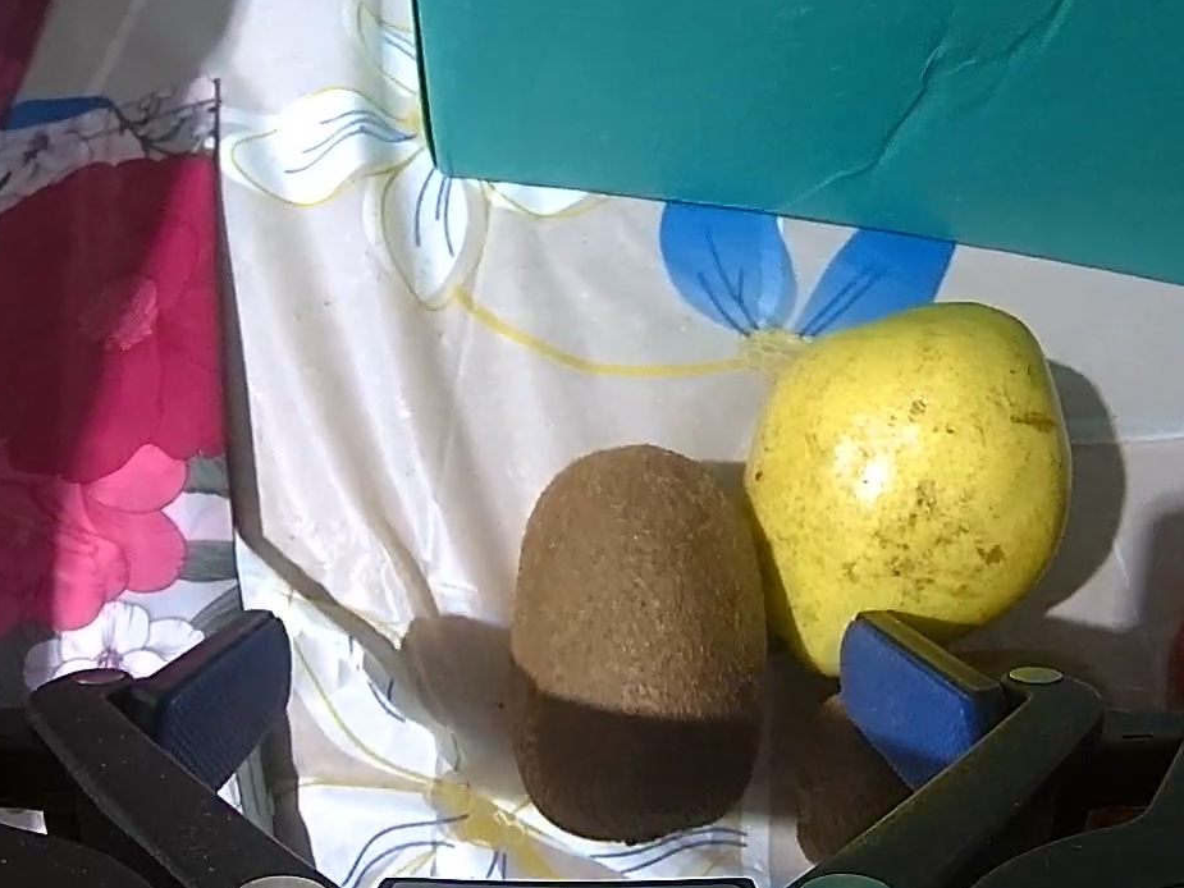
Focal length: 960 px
> where is the brown kiwi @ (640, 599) relative to the camera? answer as x, y, z in cm, using x right, y down, z forward.
(1.3, 3.3, 15.1)
